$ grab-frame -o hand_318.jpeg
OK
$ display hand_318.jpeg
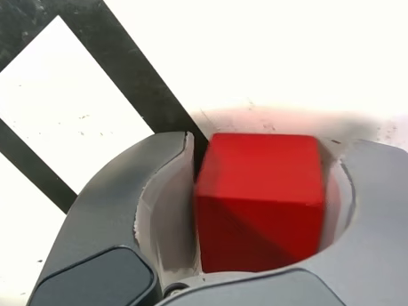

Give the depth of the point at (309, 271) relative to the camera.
2.4 in

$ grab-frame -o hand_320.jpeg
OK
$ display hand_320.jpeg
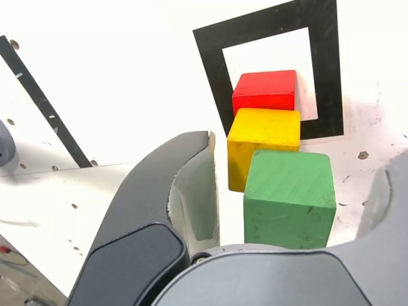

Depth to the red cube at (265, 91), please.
7.1 in

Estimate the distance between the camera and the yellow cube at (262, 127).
6.3 in

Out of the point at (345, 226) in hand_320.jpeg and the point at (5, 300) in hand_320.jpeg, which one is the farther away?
The point at (5, 300) in hand_320.jpeg

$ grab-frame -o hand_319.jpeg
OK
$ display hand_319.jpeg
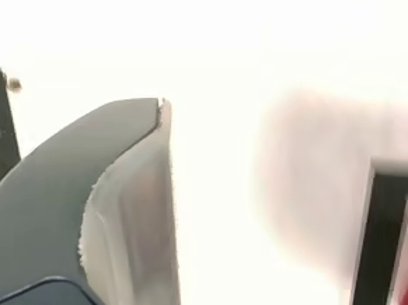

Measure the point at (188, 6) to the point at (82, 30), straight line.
1.9 in

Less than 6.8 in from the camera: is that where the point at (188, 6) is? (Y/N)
N

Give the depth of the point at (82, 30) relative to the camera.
9.4 in

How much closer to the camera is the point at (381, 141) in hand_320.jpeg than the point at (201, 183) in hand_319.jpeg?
2.0 in

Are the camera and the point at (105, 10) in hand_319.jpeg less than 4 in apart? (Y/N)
N

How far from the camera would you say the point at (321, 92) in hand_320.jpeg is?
8.2 in

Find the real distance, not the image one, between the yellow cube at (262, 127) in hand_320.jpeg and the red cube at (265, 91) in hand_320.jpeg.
1.2 in

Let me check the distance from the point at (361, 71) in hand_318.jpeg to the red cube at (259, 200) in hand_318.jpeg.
2.2 in

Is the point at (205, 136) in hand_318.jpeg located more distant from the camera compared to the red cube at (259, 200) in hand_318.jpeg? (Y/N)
Y

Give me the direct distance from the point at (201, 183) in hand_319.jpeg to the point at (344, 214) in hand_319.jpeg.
2.7 in

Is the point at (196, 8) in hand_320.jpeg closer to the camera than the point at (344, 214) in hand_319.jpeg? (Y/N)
Y

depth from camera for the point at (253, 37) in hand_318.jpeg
4.7 in

